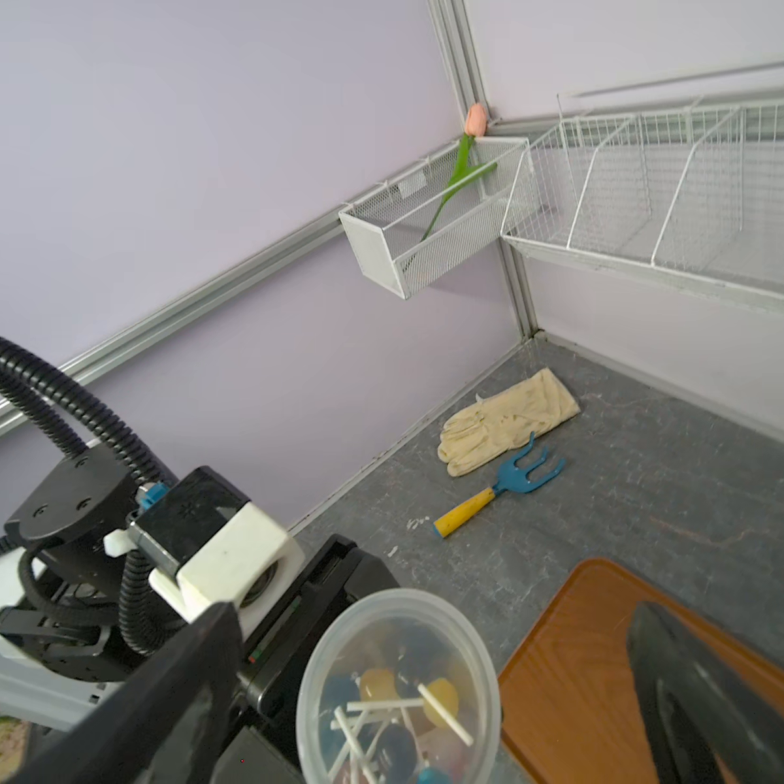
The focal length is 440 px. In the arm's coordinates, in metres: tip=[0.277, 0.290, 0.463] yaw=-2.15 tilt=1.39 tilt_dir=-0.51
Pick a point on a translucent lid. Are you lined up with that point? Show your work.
Translucent lid: at (355, 668)
Where the gripper would land if lowered straight down: (489, 710)
Gap right in the picture ~ -0.037 m
Gap up in the picture ~ 0.011 m
Picture right, in the arm's axes = (cos(yaw), sin(yaw)) = (cos(-2.15), sin(-2.15)) = (-0.547, -0.837)
Picture up, in the arm's axes = (-sin(yaw), cos(yaw)) = (0.837, -0.547)
Move = gap right * picture right + gap up * picture up = -0.037 * (-0.547, -0.837) + 0.011 * (0.837, -0.547) = (0.029, 0.025) m
New position = tip + move = (0.277, 0.290) + (0.029, 0.025) = (0.306, 0.315) m
Distance to move = sqrt(0.029**2 + 0.025**2) = 0.038 m
Lined up (within 0.02 m)? 0.038 >= 0.02, so no
